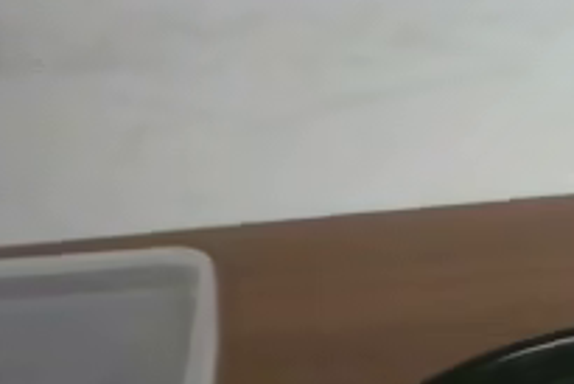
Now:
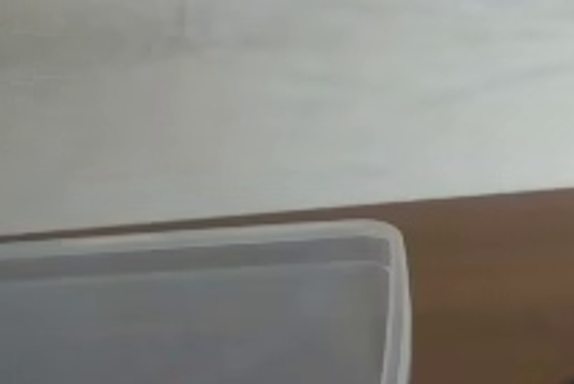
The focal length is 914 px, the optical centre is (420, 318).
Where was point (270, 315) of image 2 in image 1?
[79, 347]
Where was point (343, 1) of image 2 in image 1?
[161, 24]
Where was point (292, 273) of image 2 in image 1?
[101, 303]
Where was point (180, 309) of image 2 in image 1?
out of view
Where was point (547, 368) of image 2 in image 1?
out of view
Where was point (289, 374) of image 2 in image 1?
out of view
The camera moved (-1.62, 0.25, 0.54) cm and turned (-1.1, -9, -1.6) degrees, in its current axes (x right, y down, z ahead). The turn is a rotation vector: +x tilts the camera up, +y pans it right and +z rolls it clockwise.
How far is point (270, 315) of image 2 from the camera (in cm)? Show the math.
Same point in image 1: (79, 347)
Lens distortion: small
With the camera's turn undone = (79, 347) rotated by (1.1, 9, 1.6) degrees = (234, 321)
Shift in x = 234 - 270 = -36 px
Pixels from centre = 234 - 420 = -186 px
Depth = (focal length * move right - pixels from centre * move ahead) / shift = (914 * (-1.62) - (-186) * 0.54) / (-36) = (-1480.68 - (-100.44)) / (-36) = -1380.24 / (-36) = 38.3 cm
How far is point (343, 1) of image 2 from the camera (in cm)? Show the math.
Same point in image 1: (161, 24)
Lens distortion: small
With the camera's turn undone = (161, 24) rotated by (1.1, 9, 1.6) degrees = (318, 9)
Shift in x = 318 - 343 = -25 px
Pixels from centre = 318 - 420 = -102 px
Depth = (focal length * move right - pixels from centre * move ahead) / shift = (914 * (-1.62) - (-102) * 0.54) / (-25) = (-1480.68 - (-55.08)) / (-25) = -1425.6 / (-25) = 57.0 cm
